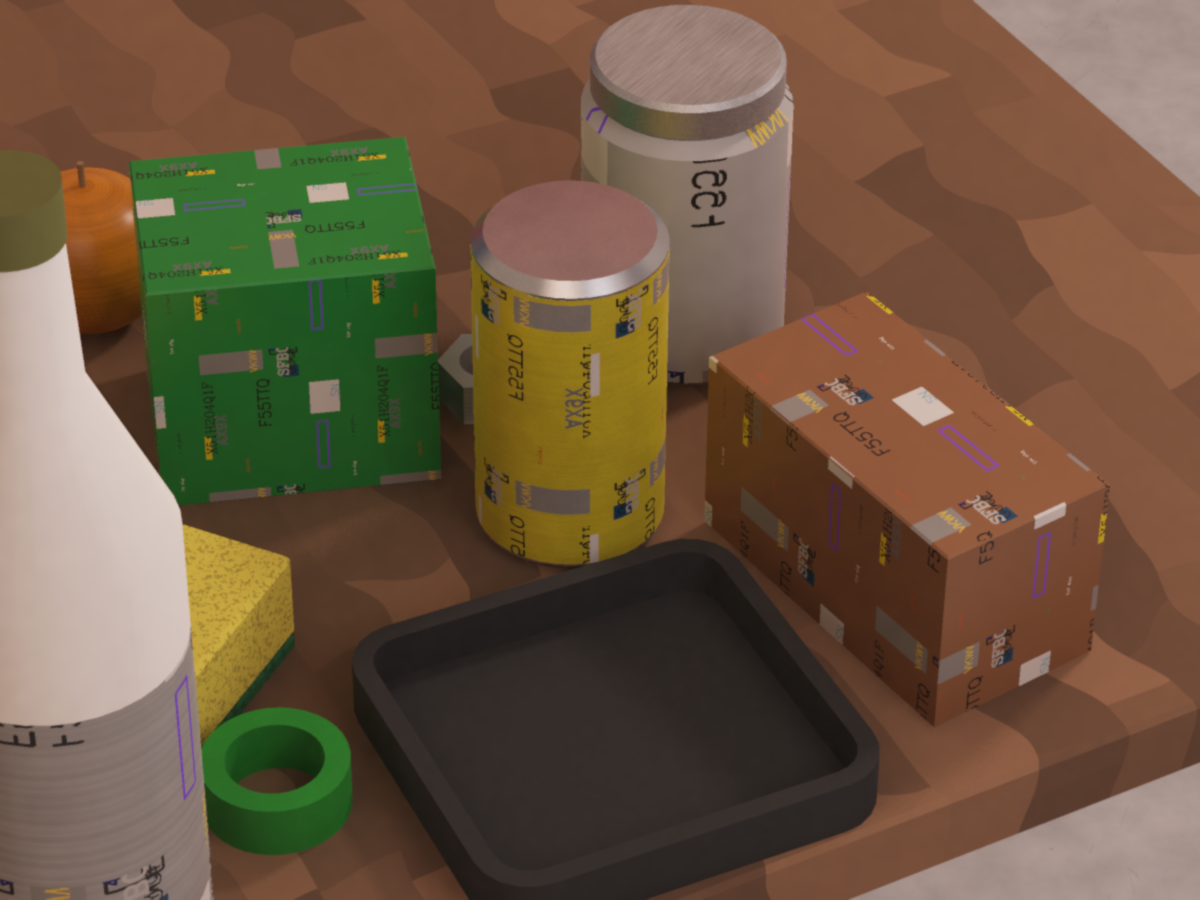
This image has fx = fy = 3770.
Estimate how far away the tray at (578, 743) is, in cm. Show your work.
Physical span ≈ 14.4 cm
Opposite edges: (404, 796), (824, 669)
Span in the image = sqrt((824 - 404)^2 + (796 - 669)^2) = 439 px
Depth = focal length * physical span / span in the image = 3770 * 14.4 / 439 = 123.7 cm
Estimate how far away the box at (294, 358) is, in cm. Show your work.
Physical span ≈ 12.2 cm
Opposite edges: (276, 148), (306, 492)
Span in the image = sqrt((306 - 276)^2 + (492 - 148)^2) = 345 px
Depth = focal length * physical span / span in the image = 3770 * 12.2 / 345 = 133.3 cm
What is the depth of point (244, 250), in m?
1.29
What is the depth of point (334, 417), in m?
1.31
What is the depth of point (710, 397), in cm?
128.7
